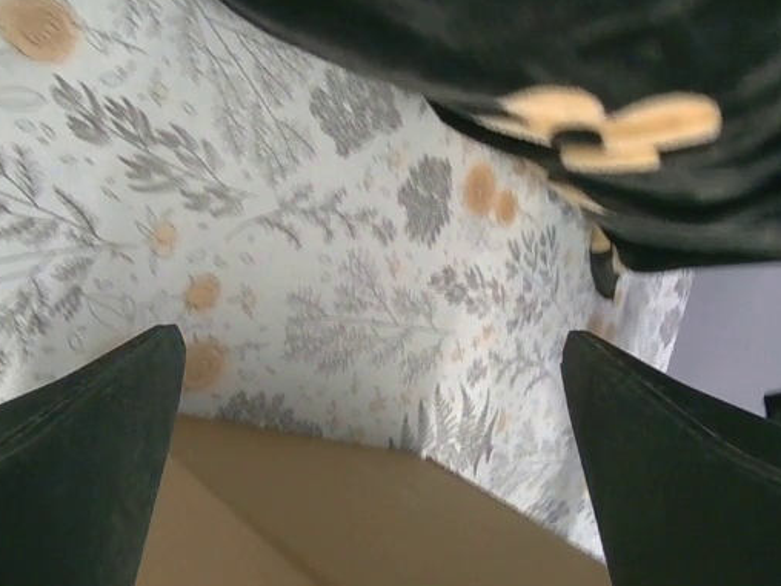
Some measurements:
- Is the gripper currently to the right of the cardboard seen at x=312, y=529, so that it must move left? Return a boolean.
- True
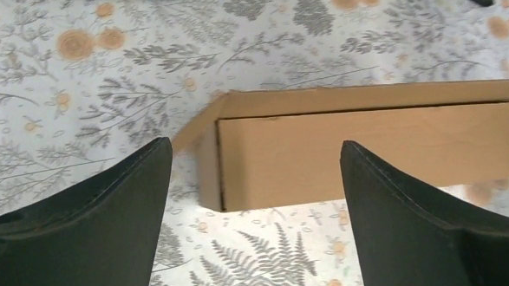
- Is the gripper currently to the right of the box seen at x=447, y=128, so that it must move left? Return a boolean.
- False
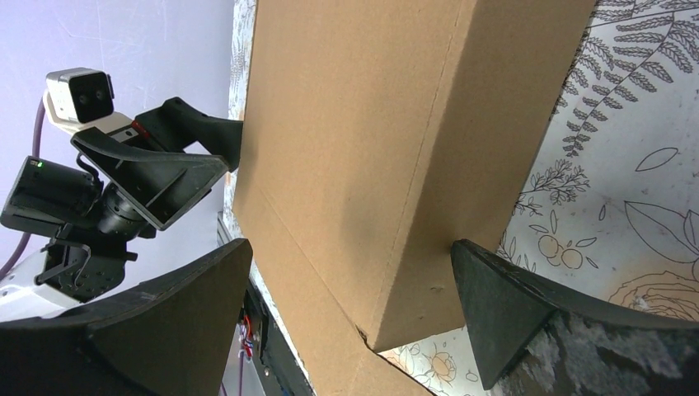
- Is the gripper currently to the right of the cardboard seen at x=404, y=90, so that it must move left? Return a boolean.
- False
